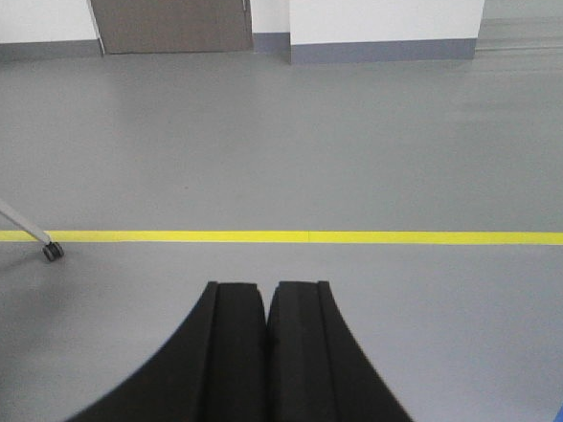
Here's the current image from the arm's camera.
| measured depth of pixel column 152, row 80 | 2.53 meters |
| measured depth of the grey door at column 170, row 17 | 2.78 meters |
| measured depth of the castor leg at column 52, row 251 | 1.40 meters |
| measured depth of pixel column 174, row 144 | 1.96 meters |
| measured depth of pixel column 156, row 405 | 0.08 meters |
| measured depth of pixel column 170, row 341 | 0.11 meters |
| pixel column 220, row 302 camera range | 0.12 meters |
